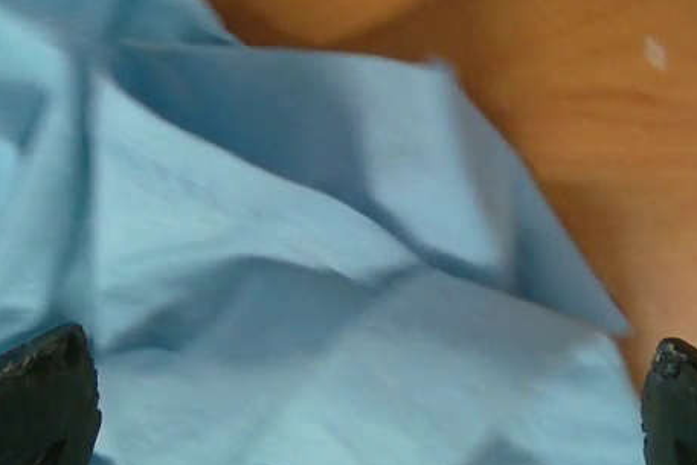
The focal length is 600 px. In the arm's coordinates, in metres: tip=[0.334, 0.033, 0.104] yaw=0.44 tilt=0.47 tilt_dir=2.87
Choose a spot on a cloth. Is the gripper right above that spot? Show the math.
Cloth: at (343, 316)
Going straight down, the gripper lands at: (467, 228)
Offset right in the picture ≈ -0.032 m
Offset up in the picture ≈ -0.027 m
Picture right, in the arm's axes = (cos(yaw), sin(yaw)) = (cos(0.44), sin(0.44)) = (0.905, 0.426)
Picture up, in the arm's axes = (-sin(yaw), cos(yaw)) = (-0.426, 0.905)
Move = offset right × picture right + offset up × picture up = -0.032 × (0.905, 0.426) + (-0.027) × (-0.426, 0.905) = (-0.017, -0.038) m
Target = tip + move = (0.334, 0.033) + (-0.017, -0.038) = (0.317, -0.005) m
Distance to move = √((-0.017)² + (-0.038)²) = 0.042 m
Lined up (within 0.02 m)? 0.042 ≥ 0.02, so no
